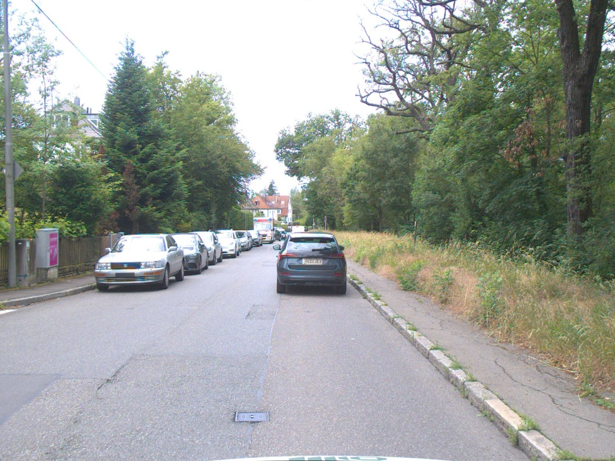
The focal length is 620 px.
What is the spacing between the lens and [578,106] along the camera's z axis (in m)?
18.8

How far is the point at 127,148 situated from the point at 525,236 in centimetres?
1862

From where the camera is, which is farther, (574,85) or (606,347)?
(574,85)

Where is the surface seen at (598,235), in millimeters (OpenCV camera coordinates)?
(8570, 142, 18326)

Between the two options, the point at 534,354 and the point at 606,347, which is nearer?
the point at 606,347

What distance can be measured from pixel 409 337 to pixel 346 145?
68214 mm

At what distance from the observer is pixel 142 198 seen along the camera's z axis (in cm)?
2992

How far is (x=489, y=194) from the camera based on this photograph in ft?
81.1

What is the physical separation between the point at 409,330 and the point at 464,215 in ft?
66.3

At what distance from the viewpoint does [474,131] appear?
72.7ft

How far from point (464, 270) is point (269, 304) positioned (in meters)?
4.28

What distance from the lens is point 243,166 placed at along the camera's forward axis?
48.4 metres

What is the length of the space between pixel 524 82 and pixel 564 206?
4.21 metres

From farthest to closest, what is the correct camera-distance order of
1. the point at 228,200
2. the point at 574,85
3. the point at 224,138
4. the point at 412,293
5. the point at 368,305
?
the point at 228,200 → the point at 224,138 → the point at 574,85 → the point at 412,293 → the point at 368,305

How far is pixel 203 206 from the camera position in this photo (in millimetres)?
48528

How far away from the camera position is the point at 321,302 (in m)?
13.5

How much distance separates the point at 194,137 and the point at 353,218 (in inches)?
1122

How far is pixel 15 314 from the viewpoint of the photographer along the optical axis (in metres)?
11.5

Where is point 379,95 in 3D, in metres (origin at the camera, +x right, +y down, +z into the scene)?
(5.24, -9.28, 44.76)

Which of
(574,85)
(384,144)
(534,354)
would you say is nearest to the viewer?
(534,354)

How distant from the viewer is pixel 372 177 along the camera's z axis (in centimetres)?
4248

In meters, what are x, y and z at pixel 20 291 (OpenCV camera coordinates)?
(-6.77, 1.36, 14.62)

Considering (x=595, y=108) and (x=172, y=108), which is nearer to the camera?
(x=595, y=108)
